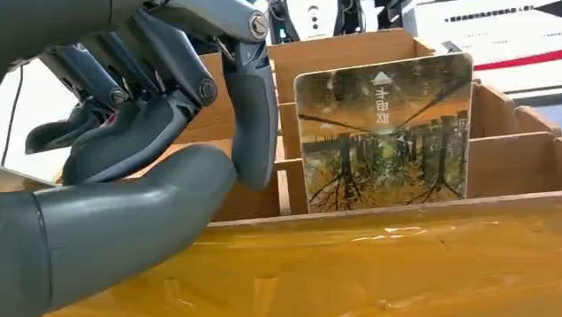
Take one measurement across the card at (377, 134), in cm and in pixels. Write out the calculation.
Physical size ≈ 4.2 cm
Opposite edges: (300, 143), (469, 125)
Apparent size = √((469 − 300)² + (143 − 125)²) = 170 px
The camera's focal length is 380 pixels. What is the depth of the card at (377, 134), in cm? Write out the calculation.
Depth = focal length × physical size ÷ apparent size = 380 × 4.2 ÷ 170 = 9.4 cm
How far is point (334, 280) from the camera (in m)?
0.092
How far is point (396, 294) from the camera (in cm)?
9.0
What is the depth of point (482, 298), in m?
0.086
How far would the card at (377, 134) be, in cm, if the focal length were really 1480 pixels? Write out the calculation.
Depth = focal length × physical size ÷ apparent size = 1480 × 4.2 ÷ 170 = 36.6 cm
